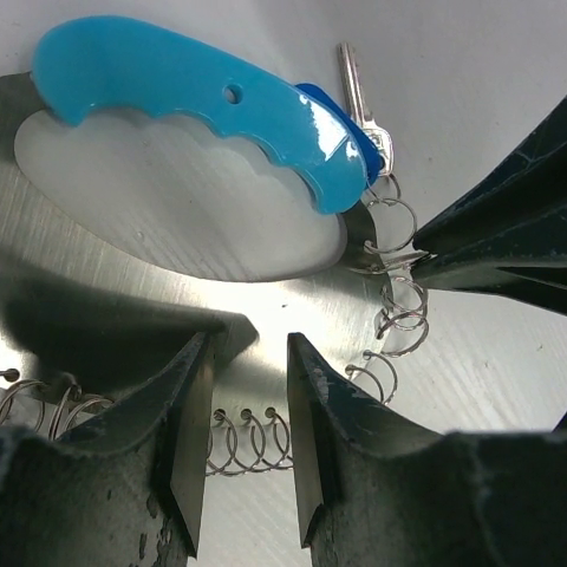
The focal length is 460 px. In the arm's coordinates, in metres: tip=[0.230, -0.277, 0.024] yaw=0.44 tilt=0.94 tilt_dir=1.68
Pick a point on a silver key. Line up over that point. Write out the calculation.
Silver key: at (362, 117)
Going straight down, the gripper lands at: (232, 337)
Gap right in the picture: about 0.053 m
Gap up in the picture: about 0.082 m
Picture right, in the arm's axes = (cos(yaw), sin(yaw)) = (cos(0.44), sin(0.44)) = (0.905, 0.426)
Picture up, in the arm's axes = (-sin(yaw), cos(yaw)) = (-0.426, 0.905)
Move = gap right * picture right + gap up * picture up = 0.053 * (0.905, 0.426) + 0.082 * (-0.426, 0.905) = (0.013, 0.097) m
Goal = tip + move = (0.230, -0.277) + (0.013, 0.097) = (0.243, -0.180) m
Distance to move = sqrt(0.013^2 + 0.097^2) = 0.098 m
Lined up before the move (within 0.02 m)? 0.098 >= 0.02, so no
